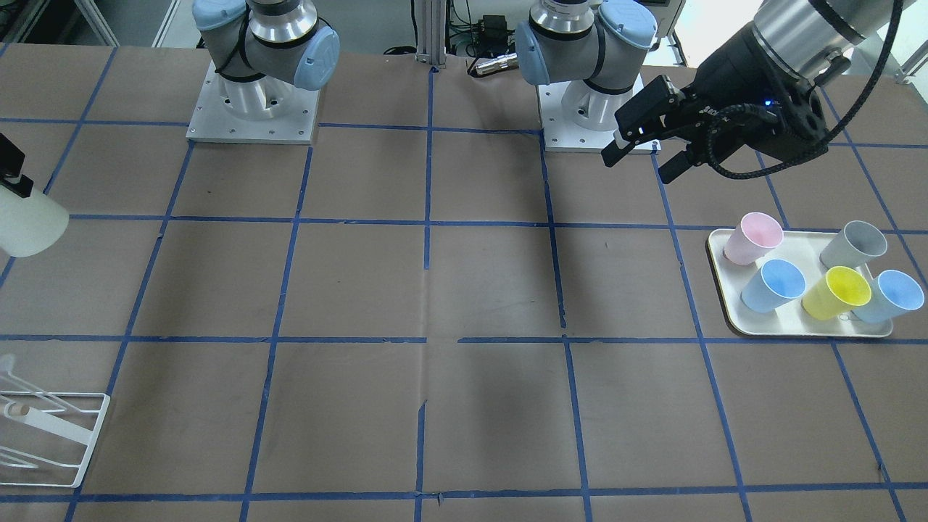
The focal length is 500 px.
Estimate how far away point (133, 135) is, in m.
1.043
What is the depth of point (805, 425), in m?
0.809
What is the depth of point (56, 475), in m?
0.722
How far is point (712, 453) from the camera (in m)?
0.780
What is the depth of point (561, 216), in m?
0.989
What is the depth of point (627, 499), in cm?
74.3
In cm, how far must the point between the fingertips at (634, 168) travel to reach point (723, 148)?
9.2
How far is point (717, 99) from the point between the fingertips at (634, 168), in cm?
12.5
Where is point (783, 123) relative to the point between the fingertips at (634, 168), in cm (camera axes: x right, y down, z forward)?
6.1, -0.3, -16.8
